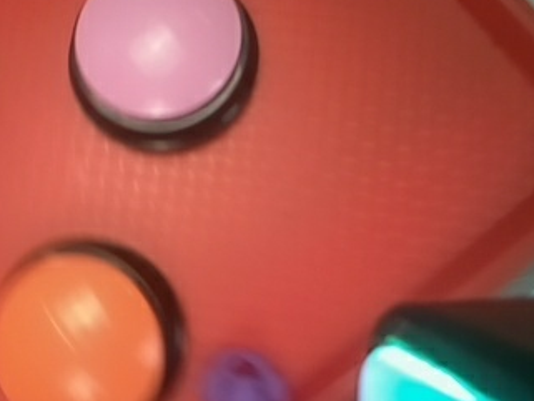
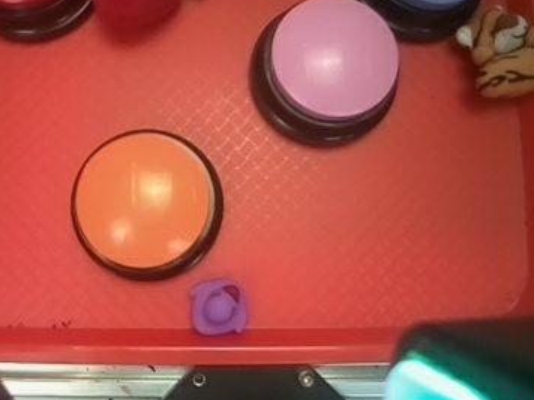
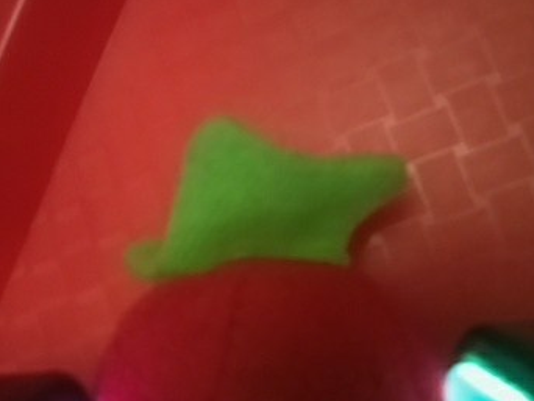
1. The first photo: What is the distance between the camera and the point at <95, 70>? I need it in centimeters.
22.1
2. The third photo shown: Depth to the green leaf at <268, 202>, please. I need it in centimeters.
7.9
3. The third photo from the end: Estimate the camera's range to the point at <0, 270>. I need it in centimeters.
24.3
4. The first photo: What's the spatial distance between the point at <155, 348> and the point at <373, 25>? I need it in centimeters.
17.9
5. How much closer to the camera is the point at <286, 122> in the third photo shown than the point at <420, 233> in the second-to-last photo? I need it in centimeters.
21.8
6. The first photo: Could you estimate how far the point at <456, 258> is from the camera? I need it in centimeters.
26.0
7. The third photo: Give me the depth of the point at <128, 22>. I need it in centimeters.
9.9
